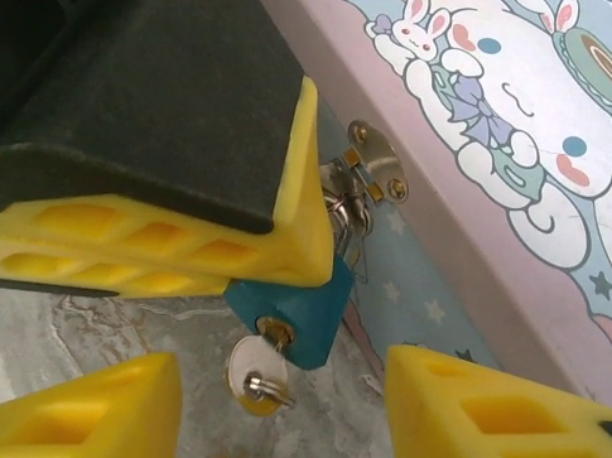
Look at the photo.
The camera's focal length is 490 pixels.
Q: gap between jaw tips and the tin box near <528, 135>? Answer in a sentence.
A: From the end effector fingertips to the tin box near <528, 135> it is 0.08 m.
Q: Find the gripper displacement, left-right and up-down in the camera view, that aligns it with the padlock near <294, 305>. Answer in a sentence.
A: To face the padlock near <294, 305> head-on, the hand should translate 0.00 m to the right and 0.01 m up.
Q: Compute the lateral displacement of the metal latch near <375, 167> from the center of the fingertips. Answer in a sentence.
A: The lateral move that lines the hand up with the metal latch near <375, 167> is 0.02 m to the right.
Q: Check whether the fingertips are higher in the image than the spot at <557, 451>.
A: Yes.
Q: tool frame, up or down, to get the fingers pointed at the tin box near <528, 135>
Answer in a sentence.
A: For pointing at the tin box near <528, 135>, the required vertical shift in the end effector's frame is up.
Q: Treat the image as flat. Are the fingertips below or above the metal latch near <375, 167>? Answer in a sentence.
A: In the image, the fingertips are below the metal latch near <375, 167>.
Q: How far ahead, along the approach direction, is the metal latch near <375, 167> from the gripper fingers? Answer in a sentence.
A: Along where the gripper points, the separation between its tips and the metal latch near <375, 167> is 0.04 m.
